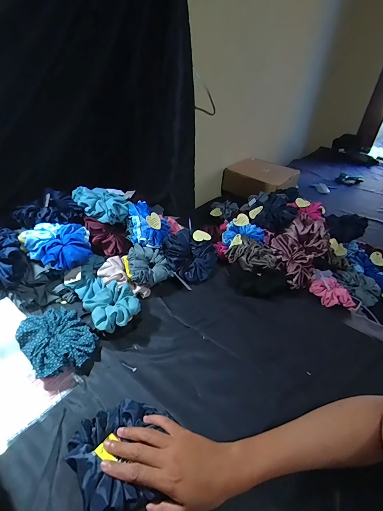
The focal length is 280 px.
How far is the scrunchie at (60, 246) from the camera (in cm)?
56.4
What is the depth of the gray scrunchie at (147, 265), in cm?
61.7
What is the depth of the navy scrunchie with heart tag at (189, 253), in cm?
68.2
